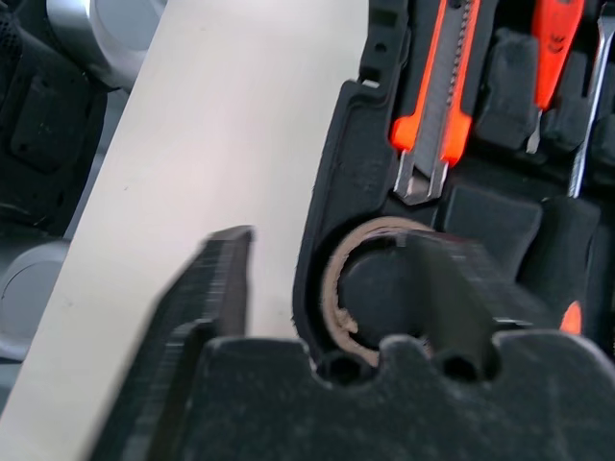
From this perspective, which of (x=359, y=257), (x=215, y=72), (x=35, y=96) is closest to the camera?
(x=359, y=257)

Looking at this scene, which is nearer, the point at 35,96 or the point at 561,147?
the point at 561,147

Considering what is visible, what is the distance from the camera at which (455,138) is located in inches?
5.56

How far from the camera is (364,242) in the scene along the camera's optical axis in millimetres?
130

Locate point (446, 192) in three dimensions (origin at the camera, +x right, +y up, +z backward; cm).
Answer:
(5.2, 1.3, -13.9)

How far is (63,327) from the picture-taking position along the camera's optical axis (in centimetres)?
14.2

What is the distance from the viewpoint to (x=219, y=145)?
16.1cm

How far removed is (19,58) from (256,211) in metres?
0.21

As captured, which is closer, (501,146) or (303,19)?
(501,146)

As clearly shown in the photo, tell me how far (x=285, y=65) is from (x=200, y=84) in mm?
39

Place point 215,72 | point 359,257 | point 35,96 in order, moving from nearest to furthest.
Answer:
point 359,257, point 215,72, point 35,96

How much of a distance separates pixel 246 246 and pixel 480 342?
2.39 inches

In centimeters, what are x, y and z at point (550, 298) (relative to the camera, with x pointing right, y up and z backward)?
(8.5, -2.4, -12.9)

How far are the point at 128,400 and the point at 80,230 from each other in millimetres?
109

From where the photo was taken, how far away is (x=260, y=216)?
0.503ft

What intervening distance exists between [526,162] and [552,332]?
103mm

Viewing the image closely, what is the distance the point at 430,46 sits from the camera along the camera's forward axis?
0.15m

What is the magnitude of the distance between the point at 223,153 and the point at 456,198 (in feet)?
0.31

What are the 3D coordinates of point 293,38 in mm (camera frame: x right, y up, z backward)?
(-5, 87, -174)

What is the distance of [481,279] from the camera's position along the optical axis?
0.07 metres

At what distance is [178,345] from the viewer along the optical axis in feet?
0.22

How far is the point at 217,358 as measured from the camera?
0.199 feet

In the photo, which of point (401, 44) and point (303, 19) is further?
point (303, 19)
